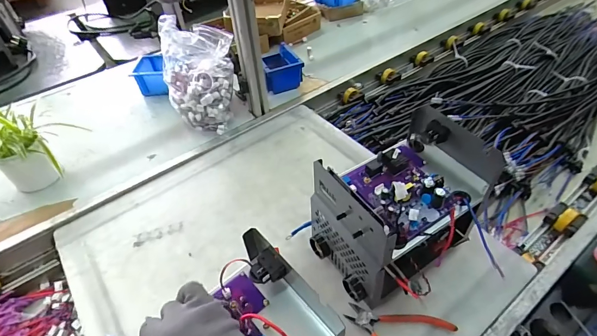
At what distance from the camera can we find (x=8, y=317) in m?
0.599

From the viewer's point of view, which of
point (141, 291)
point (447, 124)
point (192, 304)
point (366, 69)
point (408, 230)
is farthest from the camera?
point (366, 69)

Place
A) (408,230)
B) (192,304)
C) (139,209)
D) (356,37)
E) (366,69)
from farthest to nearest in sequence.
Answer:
(356,37) > (366,69) > (139,209) > (408,230) > (192,304)

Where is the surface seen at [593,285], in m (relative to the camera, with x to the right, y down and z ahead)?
(0.426, 0.169, 0.510)

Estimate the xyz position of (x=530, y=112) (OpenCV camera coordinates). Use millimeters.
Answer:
(572, -136, 868)

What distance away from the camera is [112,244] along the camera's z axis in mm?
634

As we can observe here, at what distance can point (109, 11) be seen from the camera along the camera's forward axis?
4.339ft

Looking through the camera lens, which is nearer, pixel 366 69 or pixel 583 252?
pixel 583 252

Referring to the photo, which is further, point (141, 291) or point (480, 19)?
point (480, 19)

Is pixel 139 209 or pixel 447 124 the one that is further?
pixel 139 209

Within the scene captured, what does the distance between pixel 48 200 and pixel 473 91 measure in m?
1.042

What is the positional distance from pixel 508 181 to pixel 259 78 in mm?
566

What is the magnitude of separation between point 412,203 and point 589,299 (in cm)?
31.4

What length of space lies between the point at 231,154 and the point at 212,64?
0.651 ft

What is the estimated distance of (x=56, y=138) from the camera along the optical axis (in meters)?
0.841

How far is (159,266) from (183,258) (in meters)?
0.042

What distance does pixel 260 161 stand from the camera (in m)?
0.754

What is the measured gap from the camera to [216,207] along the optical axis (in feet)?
2.194

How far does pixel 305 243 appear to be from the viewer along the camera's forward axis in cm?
58.6

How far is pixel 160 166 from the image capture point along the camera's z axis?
2.486 feet

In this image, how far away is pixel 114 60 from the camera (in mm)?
1117

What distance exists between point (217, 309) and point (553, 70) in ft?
3.612

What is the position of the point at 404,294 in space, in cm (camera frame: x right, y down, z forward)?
(15.0, 17.9, 49.8)
